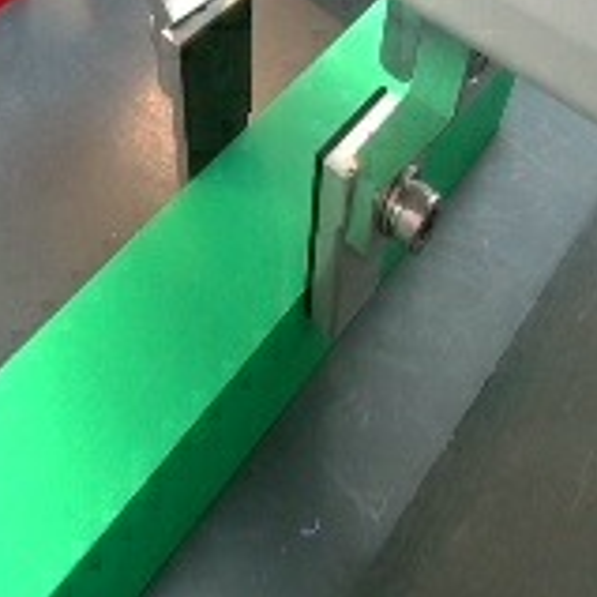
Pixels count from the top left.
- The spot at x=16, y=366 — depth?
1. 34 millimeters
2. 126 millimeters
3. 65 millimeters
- 2
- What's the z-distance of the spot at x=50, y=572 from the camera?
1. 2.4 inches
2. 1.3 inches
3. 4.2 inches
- 3
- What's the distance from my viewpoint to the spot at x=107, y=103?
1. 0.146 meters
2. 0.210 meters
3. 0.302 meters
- 2
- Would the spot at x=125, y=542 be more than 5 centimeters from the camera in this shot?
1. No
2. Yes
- 2
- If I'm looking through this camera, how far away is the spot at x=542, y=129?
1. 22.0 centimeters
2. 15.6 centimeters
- 1
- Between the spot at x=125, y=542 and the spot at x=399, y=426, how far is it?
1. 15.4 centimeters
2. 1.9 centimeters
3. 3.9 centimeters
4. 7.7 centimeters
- 4
